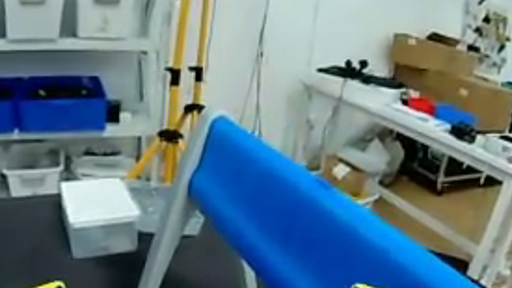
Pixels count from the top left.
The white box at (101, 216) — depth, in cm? 53.3 cm
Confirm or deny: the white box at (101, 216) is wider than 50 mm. yes
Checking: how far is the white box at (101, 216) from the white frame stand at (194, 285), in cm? 16.1 cm
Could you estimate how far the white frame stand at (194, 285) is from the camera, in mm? 513 mm
